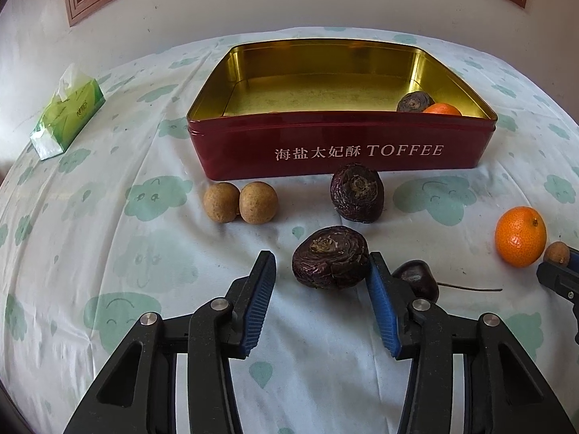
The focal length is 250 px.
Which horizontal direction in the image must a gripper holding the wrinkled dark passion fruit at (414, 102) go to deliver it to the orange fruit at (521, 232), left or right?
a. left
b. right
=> b.
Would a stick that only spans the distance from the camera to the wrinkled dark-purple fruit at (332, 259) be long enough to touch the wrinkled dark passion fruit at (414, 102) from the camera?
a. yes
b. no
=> b.
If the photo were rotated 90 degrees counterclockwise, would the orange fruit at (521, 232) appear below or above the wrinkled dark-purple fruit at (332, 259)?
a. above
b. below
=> a.
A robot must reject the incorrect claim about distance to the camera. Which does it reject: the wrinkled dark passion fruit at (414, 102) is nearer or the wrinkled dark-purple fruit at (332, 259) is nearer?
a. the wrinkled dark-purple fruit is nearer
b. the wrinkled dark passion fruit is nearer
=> b.
